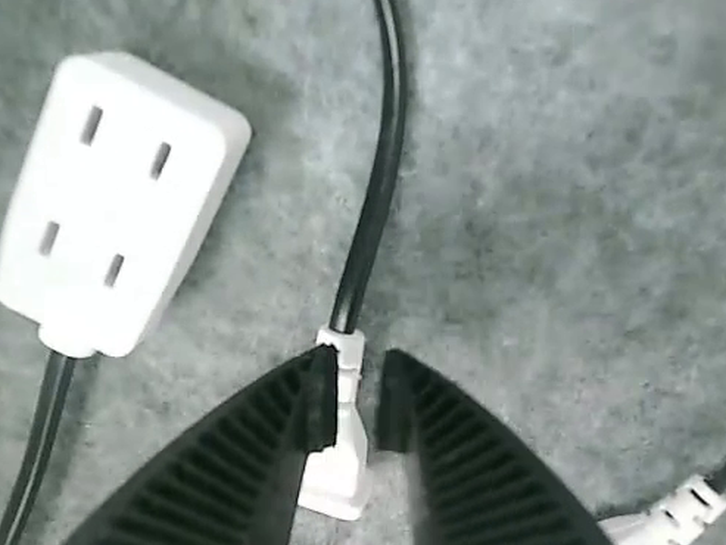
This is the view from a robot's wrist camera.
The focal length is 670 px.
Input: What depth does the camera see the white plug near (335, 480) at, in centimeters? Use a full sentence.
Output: From the viewpoint of this photo, the white plug near (335, 480) is 15.3 centimeters away.
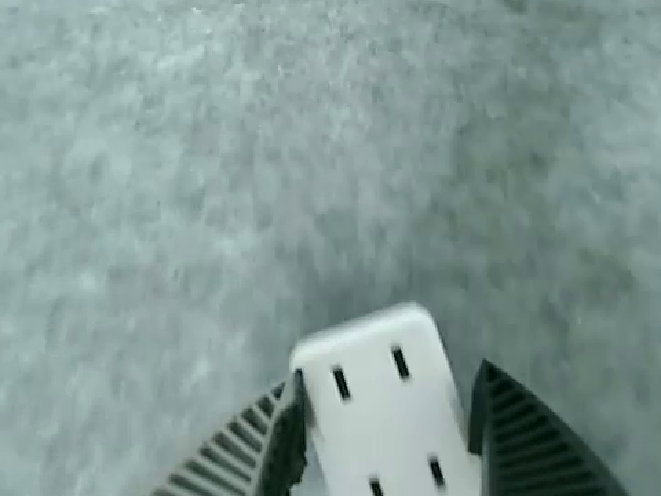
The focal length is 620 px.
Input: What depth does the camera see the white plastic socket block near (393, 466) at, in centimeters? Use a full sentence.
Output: From the viewpoint of this photo, the white plastic socket block near (393, 466) is 12.0 centimeters away.
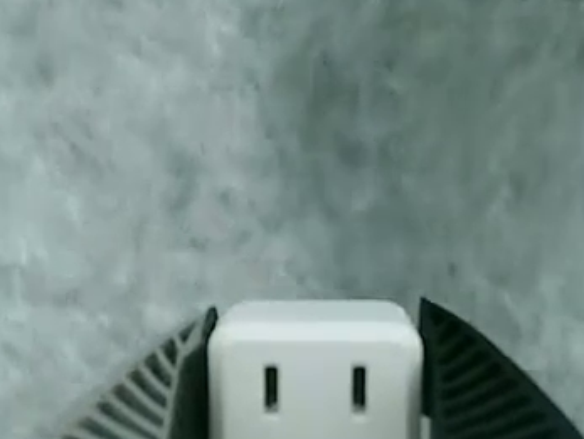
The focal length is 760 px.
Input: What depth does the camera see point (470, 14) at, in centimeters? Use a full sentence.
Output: From the viewpoint of this photo, point (470, 14) is 15.5 centimeters away.
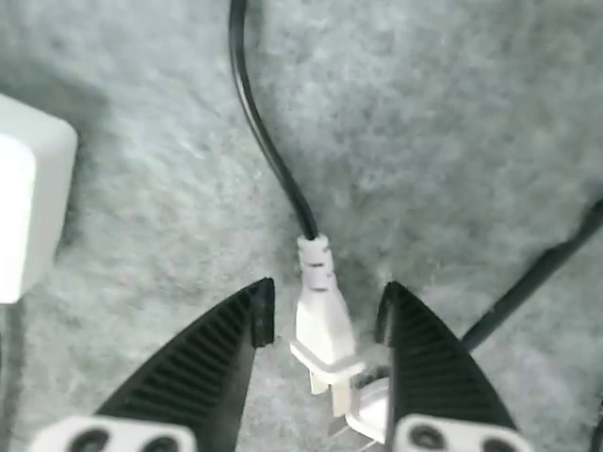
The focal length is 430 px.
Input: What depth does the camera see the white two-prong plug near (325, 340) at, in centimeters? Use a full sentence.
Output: From the viewpoint of this photo, the white two-prong plug near (325, 340) is 12.8 centimeters away.
